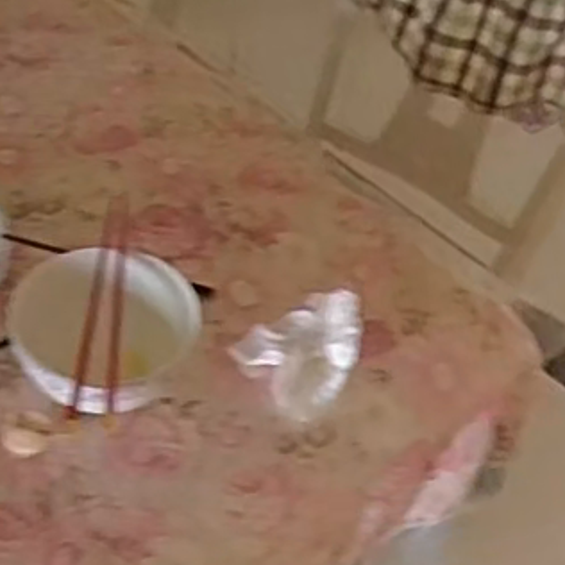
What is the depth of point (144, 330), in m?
0.721
